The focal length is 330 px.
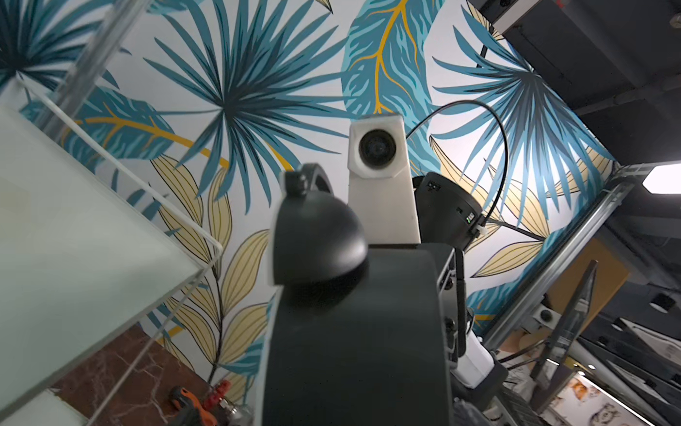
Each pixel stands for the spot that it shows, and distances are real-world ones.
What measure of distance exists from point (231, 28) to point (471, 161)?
1.888ft

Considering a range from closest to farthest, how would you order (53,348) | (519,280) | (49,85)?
(53,348) → (49,85) → (519,280)

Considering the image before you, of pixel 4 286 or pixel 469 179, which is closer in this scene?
pixel 4 286

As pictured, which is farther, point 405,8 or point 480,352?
point 405,8

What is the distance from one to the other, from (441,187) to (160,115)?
0.645 metres

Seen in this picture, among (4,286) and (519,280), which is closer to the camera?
(4,286)

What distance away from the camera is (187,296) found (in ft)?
2.320

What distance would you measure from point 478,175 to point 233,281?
589 millimetres

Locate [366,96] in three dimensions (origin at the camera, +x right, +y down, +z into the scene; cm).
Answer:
(5.3, -23.0, 71.2)

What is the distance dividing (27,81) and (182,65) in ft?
0.890

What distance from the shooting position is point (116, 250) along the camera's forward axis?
207 millimetres

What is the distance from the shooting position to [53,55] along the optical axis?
596 mm

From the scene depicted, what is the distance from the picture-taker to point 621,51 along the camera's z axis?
206.0 centimetres

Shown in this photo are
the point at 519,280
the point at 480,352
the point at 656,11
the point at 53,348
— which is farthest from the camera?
the point at 656,11

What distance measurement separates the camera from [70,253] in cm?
17.2

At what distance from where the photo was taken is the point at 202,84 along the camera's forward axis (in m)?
0.691

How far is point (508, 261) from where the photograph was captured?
770 mm

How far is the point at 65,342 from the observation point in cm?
12.7

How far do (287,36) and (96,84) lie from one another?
0.413m

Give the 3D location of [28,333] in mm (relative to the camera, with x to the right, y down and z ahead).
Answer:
(-122, 44, 119)

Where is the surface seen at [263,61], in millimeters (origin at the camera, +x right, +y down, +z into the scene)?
(-164, -295, 696)

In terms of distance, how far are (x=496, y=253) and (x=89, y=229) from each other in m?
0.770

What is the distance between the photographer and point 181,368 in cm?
65.3
